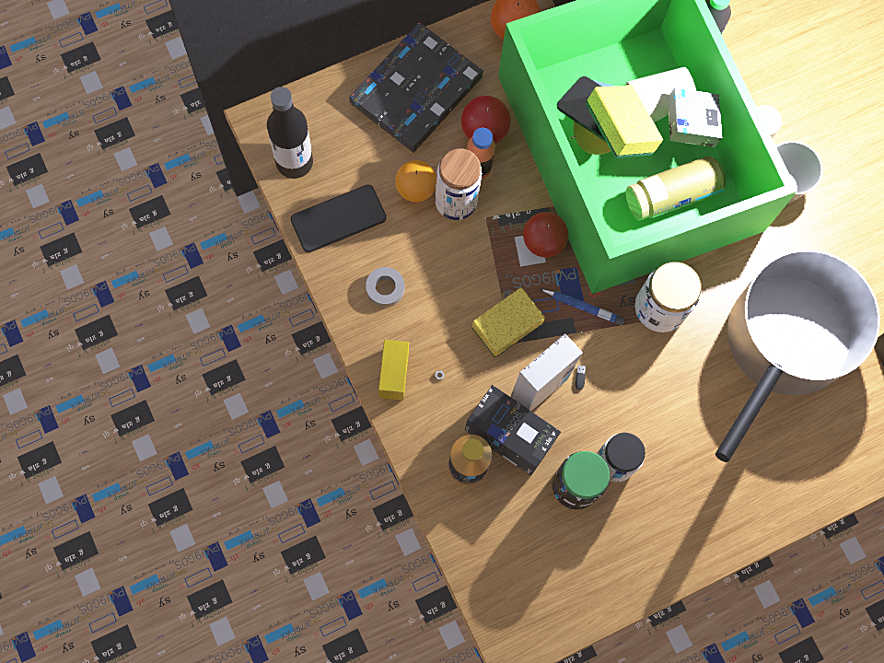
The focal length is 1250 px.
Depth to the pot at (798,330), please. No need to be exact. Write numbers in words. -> one hundred ninety-five centimetres
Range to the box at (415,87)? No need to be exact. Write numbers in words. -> two hundred two centimetres
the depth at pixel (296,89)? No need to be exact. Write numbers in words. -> two hundred three centimetres
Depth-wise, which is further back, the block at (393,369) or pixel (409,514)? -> pixel (409,514)
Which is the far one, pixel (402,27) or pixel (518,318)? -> pixel (402,27)
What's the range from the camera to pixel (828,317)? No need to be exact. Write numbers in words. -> one hundred ninety-six centimetres
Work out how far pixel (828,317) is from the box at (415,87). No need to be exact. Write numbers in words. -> seventy-five centimetres
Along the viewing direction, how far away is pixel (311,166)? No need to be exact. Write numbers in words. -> two hundred centimetres
